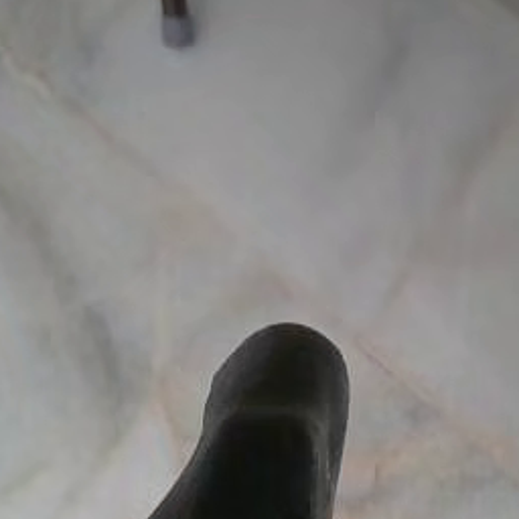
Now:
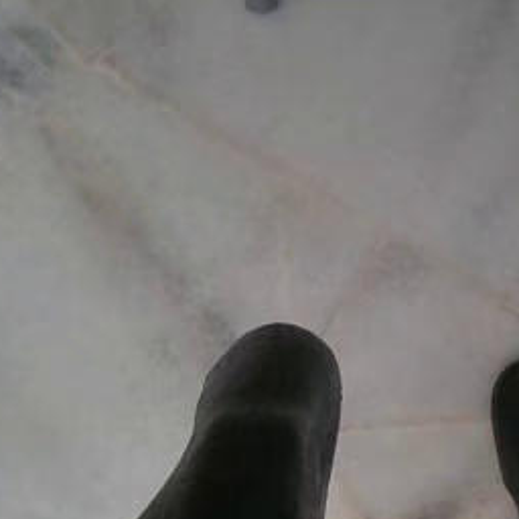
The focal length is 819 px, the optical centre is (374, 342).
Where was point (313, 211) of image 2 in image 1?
[196, 233]
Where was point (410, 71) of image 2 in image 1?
[301, 117]
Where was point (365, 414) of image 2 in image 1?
hidden
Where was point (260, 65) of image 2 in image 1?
[169, 95]
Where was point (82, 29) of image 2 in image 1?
[19, 43]
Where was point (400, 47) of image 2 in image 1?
[296, 94]
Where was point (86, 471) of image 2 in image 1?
out of view
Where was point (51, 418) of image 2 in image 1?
out of view
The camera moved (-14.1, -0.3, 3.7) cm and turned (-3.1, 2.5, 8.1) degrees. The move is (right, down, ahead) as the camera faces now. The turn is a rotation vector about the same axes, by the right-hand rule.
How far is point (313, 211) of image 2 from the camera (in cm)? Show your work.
Match in image 1: (196, 233)
Lens distortion: small
Without the rotation = (196, 233) rotated by (3.1, -2.5, -8.1) degrees = (140, 216)
Disparity in x = 140 − 313 = -173 px
Pixels from centre = 140 − 374 = -234 px
Depth = (focal length × move right − pixels from centre × move ahead) / disparity = (819 × (-14.1) − (-234) × 3.7) / (-173) = (-11547.9 − (-865.8)) / (-173) = -10682.1 / (-173) = 61.7 cm
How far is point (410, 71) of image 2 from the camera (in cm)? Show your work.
Match in image 1: (301, 117)
Lens distortion: small
Without the rotation = (301, 117) rotated by (3.1, -2.5, -8.1) degrees = (229, 83)
Disparity in x = 229 − 410 = -181 px
Pixels from centre = 229 − 374 = -145 px
Depth = (focal length × move right − pixels from centre × move ahead) / disparity = (819 × (-14.1) − (-145) × 3.7) / (-181) = (-11547.9 − (-536.5)) / (-181) = -11011.4 / (-181) = 60.8 cm
